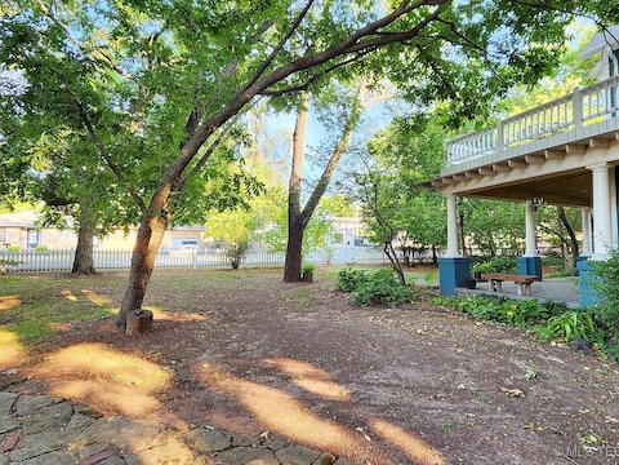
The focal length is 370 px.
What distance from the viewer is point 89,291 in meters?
10.1

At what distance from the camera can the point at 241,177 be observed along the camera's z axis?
23.9 feet

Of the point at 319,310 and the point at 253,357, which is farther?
the point at 319,310

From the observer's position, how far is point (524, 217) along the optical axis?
48.2ft

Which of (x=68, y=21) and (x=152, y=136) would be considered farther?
(x=68, y=21)

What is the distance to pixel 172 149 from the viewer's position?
19.1 feet

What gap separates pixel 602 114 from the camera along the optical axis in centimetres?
554

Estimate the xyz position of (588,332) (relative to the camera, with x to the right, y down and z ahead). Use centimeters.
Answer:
(394, 141, 488)

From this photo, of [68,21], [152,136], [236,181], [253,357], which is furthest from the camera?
[68,21]

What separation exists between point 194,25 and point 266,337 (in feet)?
14.7

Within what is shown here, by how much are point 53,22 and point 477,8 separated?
6158 millimetres

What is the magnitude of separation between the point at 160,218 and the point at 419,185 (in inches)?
251

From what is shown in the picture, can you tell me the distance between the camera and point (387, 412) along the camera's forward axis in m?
3.06

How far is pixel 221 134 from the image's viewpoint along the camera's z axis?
7.55 m

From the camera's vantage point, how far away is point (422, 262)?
20364 mm

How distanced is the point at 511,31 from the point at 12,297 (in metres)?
11.2

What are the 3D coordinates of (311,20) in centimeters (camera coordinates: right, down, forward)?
(5, -367, 639)

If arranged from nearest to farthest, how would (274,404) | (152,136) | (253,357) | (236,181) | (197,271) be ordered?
(274,404)
(253,357)
(152,136)
(236,181)
(197,271)

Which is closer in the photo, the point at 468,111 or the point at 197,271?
the point at 468,111

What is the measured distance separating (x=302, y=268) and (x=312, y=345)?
801 centimetres

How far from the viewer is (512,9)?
5.05 m

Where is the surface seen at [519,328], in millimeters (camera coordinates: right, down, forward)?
(3443, 1578, 5768)

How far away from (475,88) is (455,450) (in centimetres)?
584
